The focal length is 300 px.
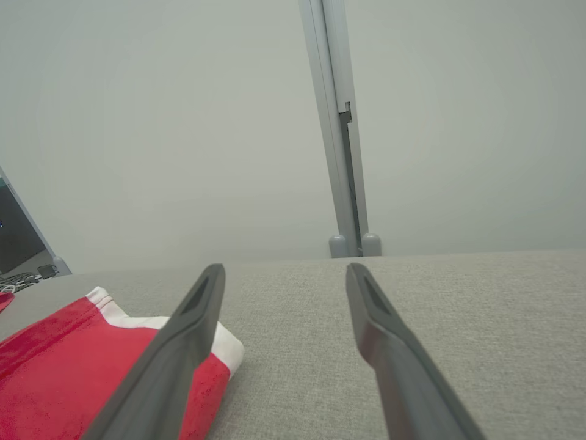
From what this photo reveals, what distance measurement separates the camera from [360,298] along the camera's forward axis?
9.1 cm

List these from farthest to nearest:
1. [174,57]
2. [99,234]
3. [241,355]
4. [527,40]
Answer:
[99,234] > [174,57] > [527,40] > [241,355]

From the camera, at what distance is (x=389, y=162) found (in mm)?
583

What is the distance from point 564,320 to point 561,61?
0.438 metres

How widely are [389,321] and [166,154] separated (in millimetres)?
727

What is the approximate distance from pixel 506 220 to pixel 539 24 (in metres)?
0.306

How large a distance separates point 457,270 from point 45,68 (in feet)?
3.040

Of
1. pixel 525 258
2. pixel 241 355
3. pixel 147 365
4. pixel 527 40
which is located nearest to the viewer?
pixel 147 365

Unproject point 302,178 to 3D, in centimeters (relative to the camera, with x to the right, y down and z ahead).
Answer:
(1.9, -8.6, 64.5)

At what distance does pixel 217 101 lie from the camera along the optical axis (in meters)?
0.622

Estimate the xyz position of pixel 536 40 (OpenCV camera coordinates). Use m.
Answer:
(0.349, -0.257, 0.451)

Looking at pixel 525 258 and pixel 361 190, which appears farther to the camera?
pixel 361 190

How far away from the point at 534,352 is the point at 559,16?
1.614ft

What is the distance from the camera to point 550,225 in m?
0.546

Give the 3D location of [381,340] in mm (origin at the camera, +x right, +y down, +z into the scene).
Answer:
(23, 32, 78)

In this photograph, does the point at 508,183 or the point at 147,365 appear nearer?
the point at 147,365

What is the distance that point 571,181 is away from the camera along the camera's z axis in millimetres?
511

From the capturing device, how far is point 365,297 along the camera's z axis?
0.090 metres

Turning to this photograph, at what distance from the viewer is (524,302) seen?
225 mm

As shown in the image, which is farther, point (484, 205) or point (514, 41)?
point (484, 205)

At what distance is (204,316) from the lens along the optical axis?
0.257ft

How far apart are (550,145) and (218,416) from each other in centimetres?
61.0

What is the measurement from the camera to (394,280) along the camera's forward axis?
0.285 metres
